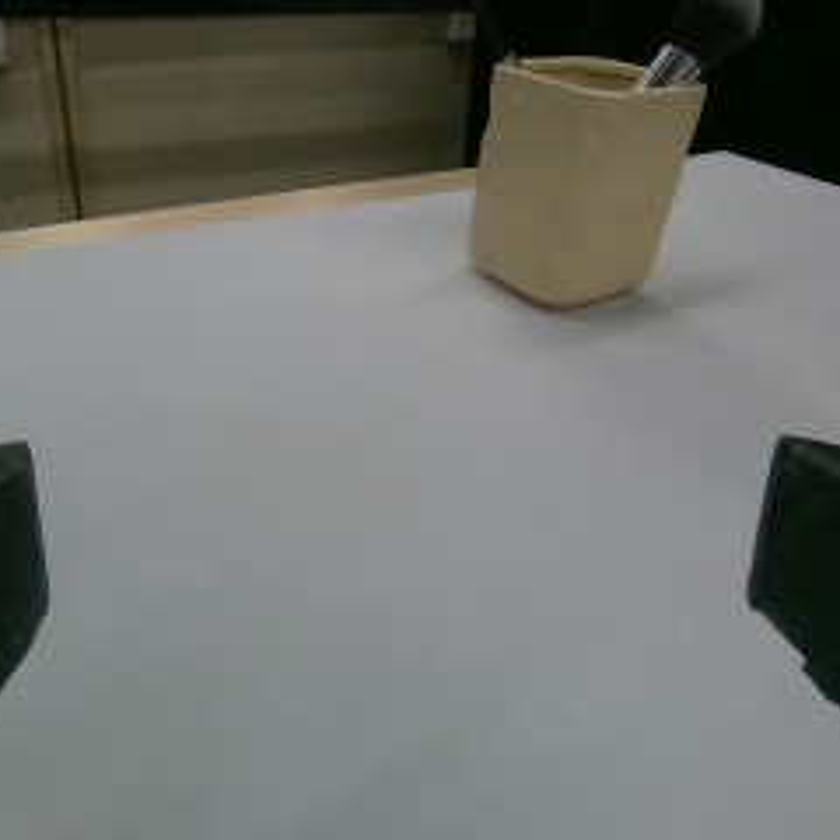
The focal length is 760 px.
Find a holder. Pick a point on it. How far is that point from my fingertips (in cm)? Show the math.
Where the fingertips would meet: pixel (387, 471), depth ≈ 11.4 cm
Holder: pixel (582, 173), depth ≈ 35.2 cm
Forward = object depth - fingertip depth = 35.2 - 11.4 = 23.8 cm
Right of the fingertips ≈ 11.1 cm
Down from the fingertips ≈ -12.3 cm
Distance = √(forward² + right² + down²) = √(23.8² + 11.1² + (-12.3)²) = 29.0 cm
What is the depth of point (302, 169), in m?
1.728
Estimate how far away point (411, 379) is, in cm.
33.4
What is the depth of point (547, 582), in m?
0.237
